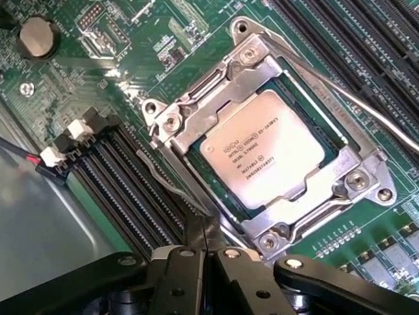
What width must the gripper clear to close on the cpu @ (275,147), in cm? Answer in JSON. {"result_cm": 4.3}
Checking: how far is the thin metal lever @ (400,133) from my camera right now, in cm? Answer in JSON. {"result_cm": 14.6}
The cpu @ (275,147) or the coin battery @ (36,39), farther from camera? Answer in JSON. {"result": "coin battery"}
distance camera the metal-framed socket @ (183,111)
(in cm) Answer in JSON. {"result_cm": 16.8}
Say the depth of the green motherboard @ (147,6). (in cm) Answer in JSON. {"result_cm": 17.2}
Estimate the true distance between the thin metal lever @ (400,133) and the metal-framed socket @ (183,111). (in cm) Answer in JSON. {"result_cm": 9.1}
